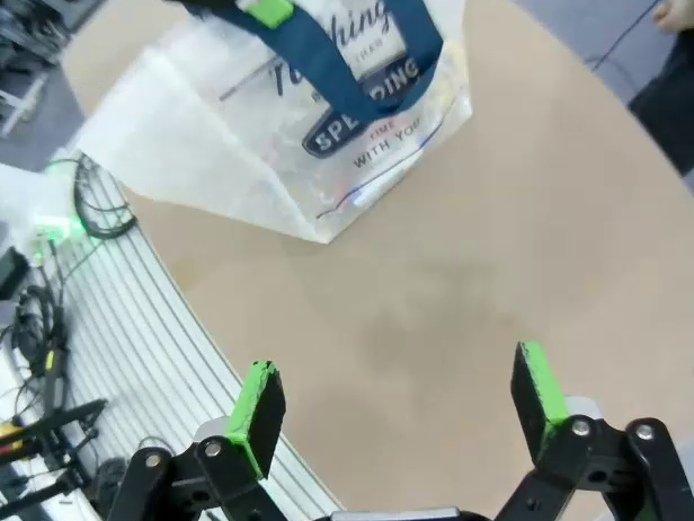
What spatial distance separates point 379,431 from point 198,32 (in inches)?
17.05

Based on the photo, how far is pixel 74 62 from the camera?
587mm

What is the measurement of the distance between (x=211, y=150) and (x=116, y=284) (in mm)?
539

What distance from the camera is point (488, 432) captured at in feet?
1.397

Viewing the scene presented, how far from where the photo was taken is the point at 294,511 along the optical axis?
1.946ft

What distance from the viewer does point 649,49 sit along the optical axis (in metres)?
1.171

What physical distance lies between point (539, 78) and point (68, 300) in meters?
0.922

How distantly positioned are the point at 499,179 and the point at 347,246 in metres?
0.193

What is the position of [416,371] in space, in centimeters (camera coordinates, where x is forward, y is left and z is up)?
(44.6, -7.8, -12.5)

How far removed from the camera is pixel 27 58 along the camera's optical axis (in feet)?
5.056

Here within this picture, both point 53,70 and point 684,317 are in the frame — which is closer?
point 684,317

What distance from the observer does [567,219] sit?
1.399ft

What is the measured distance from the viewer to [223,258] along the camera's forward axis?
497 millimetres

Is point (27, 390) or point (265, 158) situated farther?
point (27, 390)

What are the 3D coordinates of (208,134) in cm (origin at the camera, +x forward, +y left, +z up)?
(27.7, 10.1, 9.2)

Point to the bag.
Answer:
[329,113]

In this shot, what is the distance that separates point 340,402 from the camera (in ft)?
1.505
